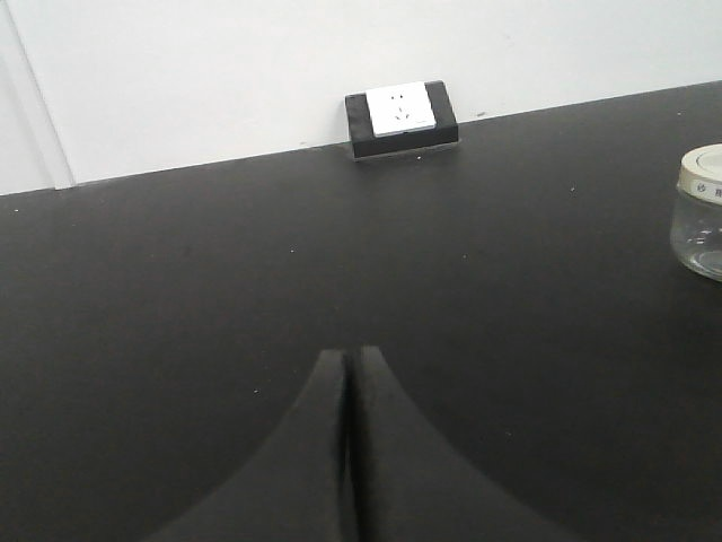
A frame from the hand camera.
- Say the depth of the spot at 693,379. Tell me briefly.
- Measured from the camera, the spot at 693,379 is 31.5cm away.
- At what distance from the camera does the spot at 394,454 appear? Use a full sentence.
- The estimated depth of the spot at 394,454 from the camera is 7.6cm.
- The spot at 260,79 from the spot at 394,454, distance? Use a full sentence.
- The actual distance between the spot at 260,79 and the spot at 394,454 is close to 77.9cm.
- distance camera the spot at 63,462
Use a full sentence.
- Along the camera's viewing axis, the spot at 63,462 is 32.6cm out.
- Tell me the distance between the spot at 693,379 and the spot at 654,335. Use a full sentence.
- In the real scene, the spot at 693,379 and the spot at 654,335 are separated by 4.2cm, point to point.
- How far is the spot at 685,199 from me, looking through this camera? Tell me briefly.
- The spot at 685,199 appears at a camera distance of 38.8cm.
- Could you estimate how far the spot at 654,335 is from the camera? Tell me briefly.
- The spot at 654,335 is at a depth of 35.3cm.
